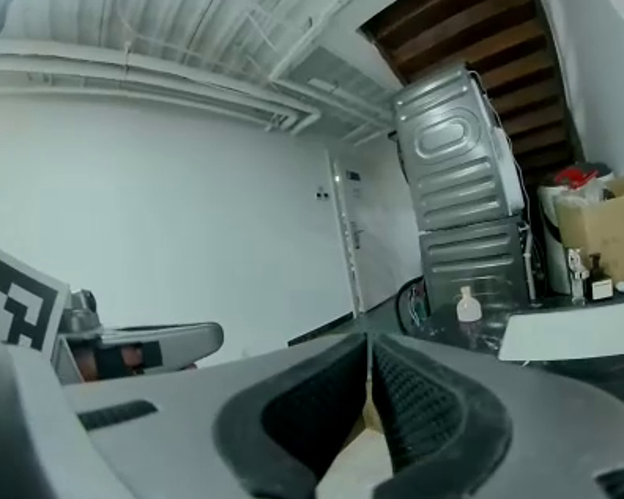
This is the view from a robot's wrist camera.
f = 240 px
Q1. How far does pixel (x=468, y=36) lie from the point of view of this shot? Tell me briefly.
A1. 3 ft, roughly.

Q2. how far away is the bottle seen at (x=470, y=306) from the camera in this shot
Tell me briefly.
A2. Approximately 2 ft.

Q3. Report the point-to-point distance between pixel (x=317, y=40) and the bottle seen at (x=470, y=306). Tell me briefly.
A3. Estimated: 6 ft.

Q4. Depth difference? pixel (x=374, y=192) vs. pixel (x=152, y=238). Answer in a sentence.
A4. My estimate is 5 ft.

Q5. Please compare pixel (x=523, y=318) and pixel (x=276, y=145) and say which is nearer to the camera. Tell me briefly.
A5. pixel (x=523, y=318)

